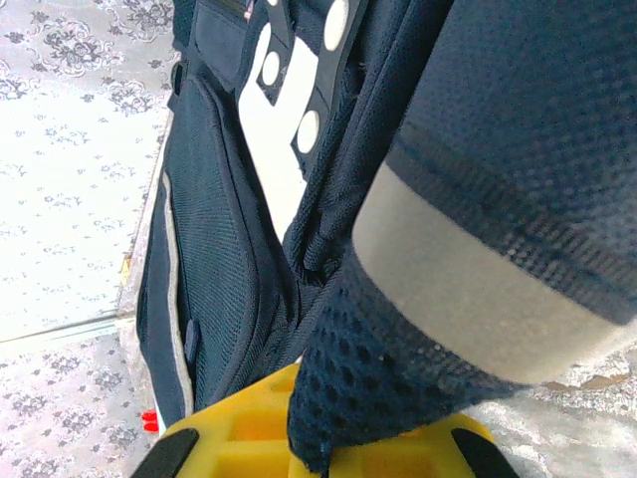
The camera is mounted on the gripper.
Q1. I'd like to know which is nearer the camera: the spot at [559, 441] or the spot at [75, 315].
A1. the spot at [559, 441]

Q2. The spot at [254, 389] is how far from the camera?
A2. 3.1in

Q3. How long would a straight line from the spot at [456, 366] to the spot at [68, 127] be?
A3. 21.4in

